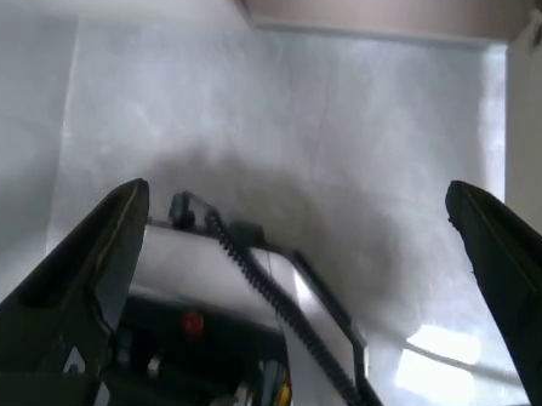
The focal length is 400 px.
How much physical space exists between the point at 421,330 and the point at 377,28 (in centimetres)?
50.1

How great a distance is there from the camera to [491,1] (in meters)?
0.518

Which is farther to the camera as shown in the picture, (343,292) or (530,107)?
(343,292)

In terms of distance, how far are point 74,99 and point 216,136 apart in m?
0.332

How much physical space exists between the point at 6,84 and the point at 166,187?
13.13 inches

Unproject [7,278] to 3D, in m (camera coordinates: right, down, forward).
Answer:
(-0.537, 0.153, 0.804)

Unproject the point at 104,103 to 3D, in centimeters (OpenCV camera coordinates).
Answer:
(-34.5, -20.7, 82.0)

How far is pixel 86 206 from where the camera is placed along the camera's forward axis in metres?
0.844

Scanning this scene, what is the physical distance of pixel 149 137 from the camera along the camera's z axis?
799 millimetres

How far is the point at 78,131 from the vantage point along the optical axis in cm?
83.9

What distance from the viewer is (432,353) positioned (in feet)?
2.256

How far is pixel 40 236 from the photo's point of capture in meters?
0.859

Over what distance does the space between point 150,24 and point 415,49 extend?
0.511 m

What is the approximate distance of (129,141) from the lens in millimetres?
811

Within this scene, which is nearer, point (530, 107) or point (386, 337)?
point (530, 107)

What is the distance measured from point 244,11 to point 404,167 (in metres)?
0.360

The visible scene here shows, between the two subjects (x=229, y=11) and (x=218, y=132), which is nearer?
(x=229, y=11)

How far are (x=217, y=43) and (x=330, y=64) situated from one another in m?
0.223

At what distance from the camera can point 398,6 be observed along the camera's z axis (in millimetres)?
551

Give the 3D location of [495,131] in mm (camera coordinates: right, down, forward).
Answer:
(361, -116, 633)

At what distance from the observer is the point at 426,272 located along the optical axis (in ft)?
2.220
